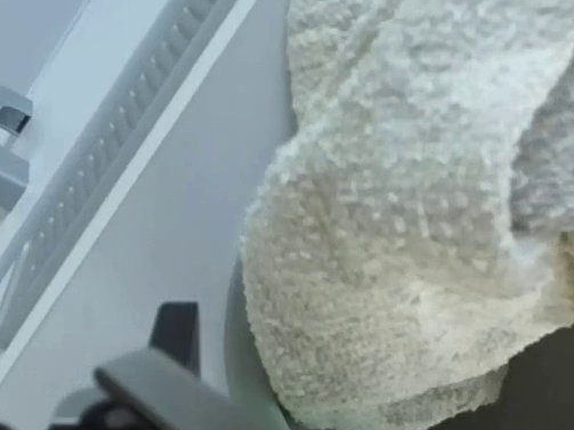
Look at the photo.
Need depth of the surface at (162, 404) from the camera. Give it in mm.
Approximately 111 mm.

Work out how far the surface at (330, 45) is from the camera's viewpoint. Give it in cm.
The depth is 17.1 cm.

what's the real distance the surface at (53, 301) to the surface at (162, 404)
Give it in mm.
Looks like 81 mm.

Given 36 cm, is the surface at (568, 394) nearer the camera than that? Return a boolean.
True

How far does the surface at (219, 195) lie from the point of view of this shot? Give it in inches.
7.2 in or so.

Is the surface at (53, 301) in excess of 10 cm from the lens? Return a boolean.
True

